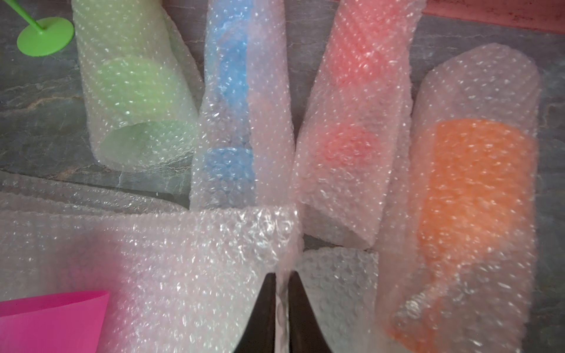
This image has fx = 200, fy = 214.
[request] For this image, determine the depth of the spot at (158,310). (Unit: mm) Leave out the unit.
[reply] 162
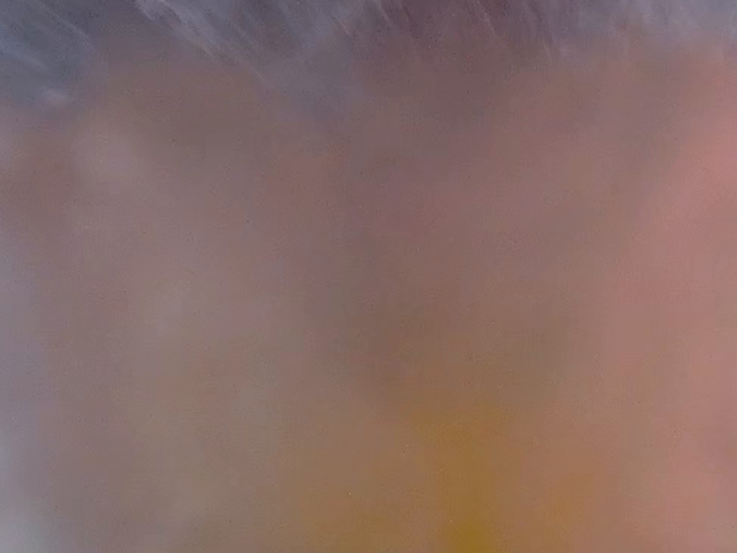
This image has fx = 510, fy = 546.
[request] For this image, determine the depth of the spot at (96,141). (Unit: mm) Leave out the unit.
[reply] 129
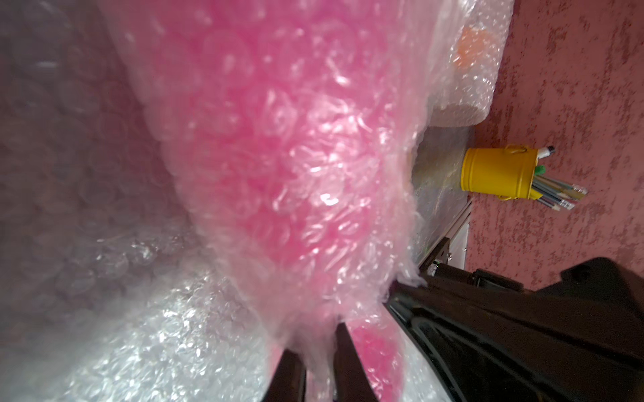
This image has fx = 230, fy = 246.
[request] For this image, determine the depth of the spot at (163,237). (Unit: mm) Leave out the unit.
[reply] 106
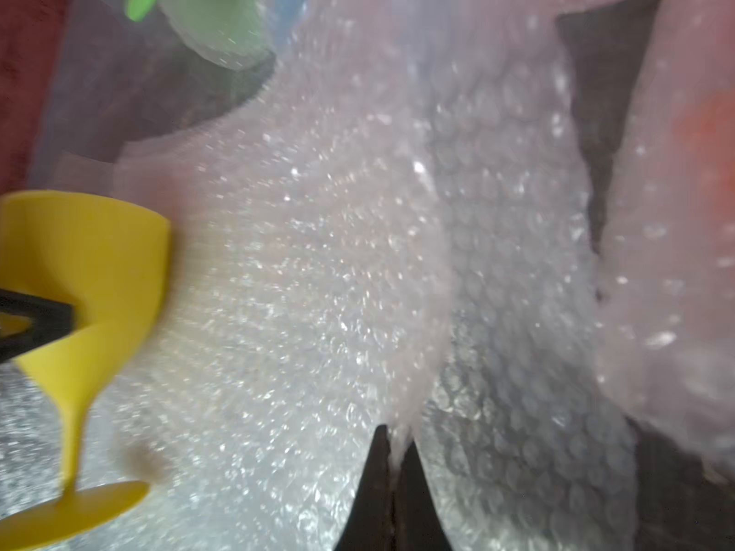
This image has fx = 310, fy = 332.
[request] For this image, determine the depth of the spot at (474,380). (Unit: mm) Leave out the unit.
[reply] 119
